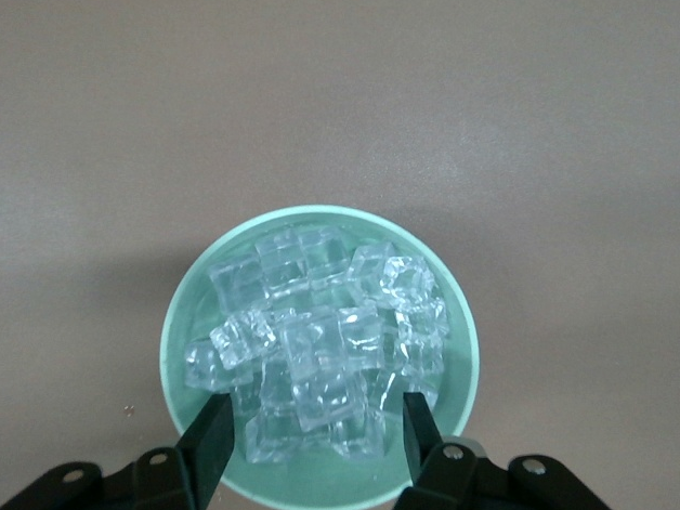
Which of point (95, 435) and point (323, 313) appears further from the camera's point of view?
point (95, 435)

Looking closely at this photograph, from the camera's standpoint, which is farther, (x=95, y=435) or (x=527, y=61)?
(x=95, y=435)

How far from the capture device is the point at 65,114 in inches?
8.77

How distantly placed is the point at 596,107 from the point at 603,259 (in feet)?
0.264

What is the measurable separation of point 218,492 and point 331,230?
0.563ft

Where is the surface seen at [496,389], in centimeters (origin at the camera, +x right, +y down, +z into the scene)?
(8.8, 7.5, 23.2)

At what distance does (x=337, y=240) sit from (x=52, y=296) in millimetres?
167

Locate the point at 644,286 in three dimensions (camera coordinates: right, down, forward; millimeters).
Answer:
(167, 17, 225)

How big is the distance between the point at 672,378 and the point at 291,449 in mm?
213

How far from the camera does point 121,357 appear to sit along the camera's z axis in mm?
234

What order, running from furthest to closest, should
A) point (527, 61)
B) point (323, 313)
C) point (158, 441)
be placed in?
point (158, 441) > point (527, 61) > point (323, 313)

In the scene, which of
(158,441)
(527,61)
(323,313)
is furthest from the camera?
(158,441)

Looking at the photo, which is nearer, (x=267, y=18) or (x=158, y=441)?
(x=267, y=18)

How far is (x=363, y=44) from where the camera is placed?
0.711 ft

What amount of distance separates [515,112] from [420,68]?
5.5 cm

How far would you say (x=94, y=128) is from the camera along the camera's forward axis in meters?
0.223

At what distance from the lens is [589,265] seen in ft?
0.737

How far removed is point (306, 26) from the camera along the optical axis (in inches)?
8.52

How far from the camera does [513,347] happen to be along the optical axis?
230 millimetres

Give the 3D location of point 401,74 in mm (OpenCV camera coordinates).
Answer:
(32, -94, 218)

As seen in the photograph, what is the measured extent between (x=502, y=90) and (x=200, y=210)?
172 mm

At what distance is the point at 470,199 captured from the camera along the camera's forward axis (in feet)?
0.732

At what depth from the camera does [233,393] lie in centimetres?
18.8
